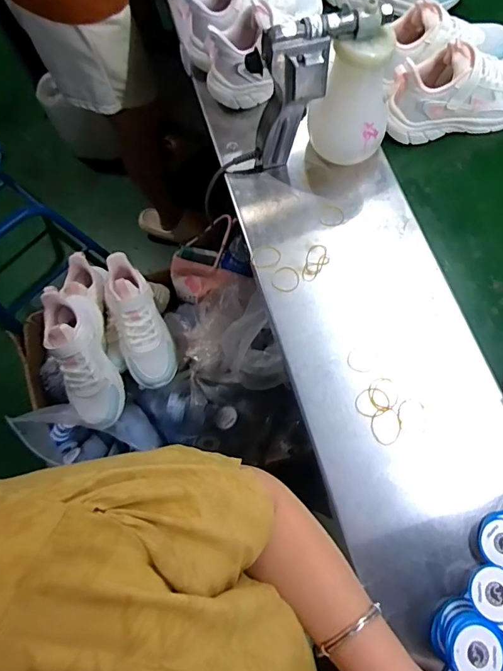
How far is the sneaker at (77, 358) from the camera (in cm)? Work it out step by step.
Edges: (52, 287), (97, 429)
Real size across the view ≈ 27.2 cm
Size in the image = √((97 − 52)² + (429 − 287)²) = 149 px
Focal length ≈ 450 px
Distance = focal length × real size / size in the image = 450 × 27.2 / 149 = 82.1 cm
